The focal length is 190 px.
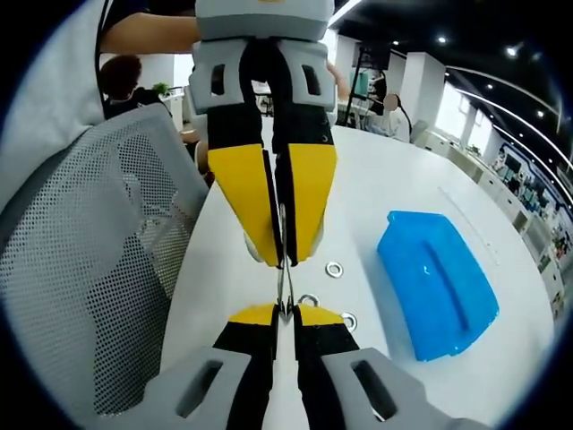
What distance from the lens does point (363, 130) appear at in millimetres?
2112

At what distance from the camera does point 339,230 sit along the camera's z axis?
23.9 centimetres

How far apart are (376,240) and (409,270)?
8.1cm

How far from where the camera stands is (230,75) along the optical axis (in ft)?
0.224

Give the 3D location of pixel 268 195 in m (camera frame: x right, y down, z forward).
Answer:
(-0.007, -0.008, 0.067)

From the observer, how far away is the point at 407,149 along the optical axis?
2.272ft

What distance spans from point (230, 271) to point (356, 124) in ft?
7.978

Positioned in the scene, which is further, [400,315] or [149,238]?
[149,238]

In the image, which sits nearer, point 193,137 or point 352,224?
point 352,224

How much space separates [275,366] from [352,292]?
103 mm

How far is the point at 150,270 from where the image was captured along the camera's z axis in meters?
0.164

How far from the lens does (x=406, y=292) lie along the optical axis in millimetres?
154

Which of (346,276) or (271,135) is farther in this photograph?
(271,135)

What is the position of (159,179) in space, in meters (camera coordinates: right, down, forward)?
(-0.169, -0.052, 0.203)

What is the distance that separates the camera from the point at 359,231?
0.792 feet

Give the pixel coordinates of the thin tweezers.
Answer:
(282,292)

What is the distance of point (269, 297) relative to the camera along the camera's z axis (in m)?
0.160

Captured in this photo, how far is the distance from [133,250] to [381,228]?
318mm
